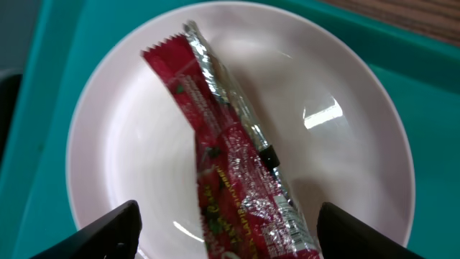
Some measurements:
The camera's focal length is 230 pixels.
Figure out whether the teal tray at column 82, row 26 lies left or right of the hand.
left

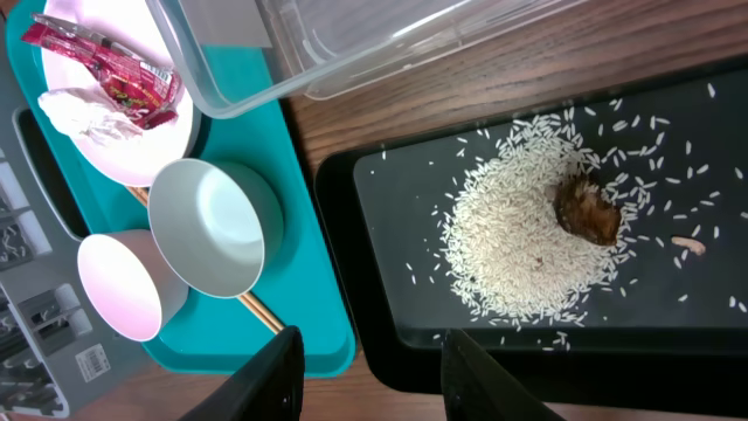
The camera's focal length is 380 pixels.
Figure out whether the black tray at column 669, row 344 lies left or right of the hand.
right

